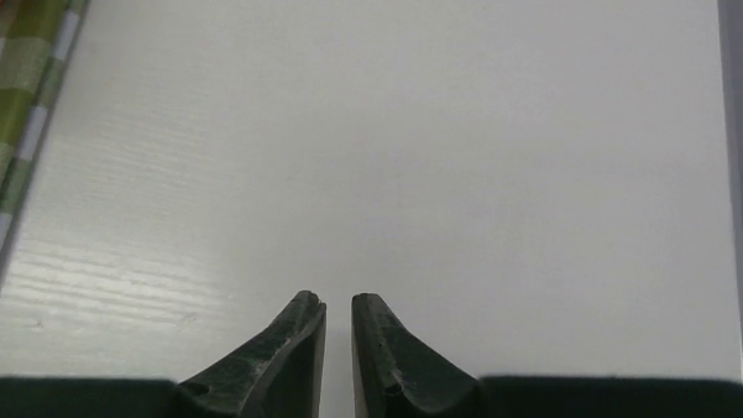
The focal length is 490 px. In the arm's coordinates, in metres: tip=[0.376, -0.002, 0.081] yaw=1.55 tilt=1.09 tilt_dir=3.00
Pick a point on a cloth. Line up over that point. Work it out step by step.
Cloth: at (10, 56)
Spot straight below the gripper: (304, 318)
Gap right in the picture: about -0.128 m
Gap up in the picture: about 0.106 m
Picture right, in the arm's axes = (cos(yaw), sin(yaw)) = (cos(1.55), sin(1.55)) = (0.021, 1.000)
Picture up, in the arm's axes = (-sin(yaw), cos(yaw)) = (-1.000, 0.021)
Move = gap right * picture right + gap up * picture up = -0.128 * (0.021, 1.000) + 0.106 * (-1.000, 0.021) = (-0.109, -0.126) m
Target = tip + move = (0.376, -0.002) + (-0.109, -0.126) = (0.267, -0.128) m
Length of the move = sqrt((-0.109)^2 + (-0.126)^2) = 0.167 m
Lined up already (within 0.02 m)? 0.167 >= 0.02, so no
